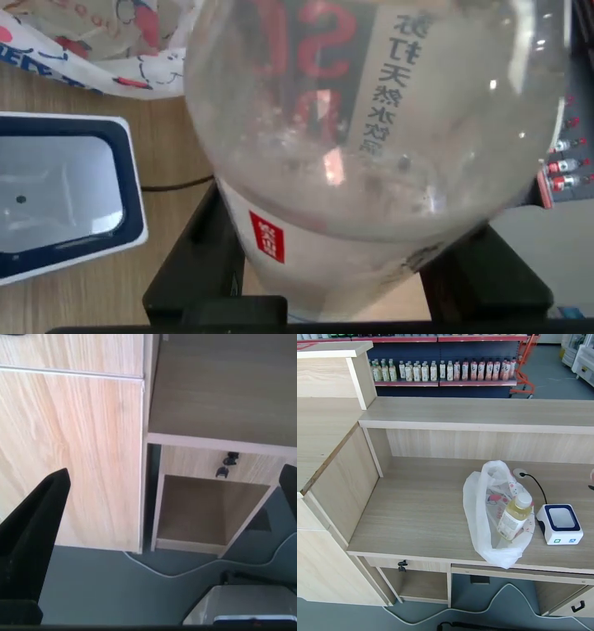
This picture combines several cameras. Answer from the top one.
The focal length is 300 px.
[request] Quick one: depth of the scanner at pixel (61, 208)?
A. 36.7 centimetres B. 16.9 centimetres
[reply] B
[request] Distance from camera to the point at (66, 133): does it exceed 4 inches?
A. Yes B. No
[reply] A
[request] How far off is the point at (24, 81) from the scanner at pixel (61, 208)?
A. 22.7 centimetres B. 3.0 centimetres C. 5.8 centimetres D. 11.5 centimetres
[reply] D
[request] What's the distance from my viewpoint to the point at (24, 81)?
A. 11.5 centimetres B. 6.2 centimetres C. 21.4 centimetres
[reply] C
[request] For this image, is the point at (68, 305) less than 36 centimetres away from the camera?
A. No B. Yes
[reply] B
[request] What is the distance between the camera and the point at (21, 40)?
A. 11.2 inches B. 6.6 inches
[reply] B
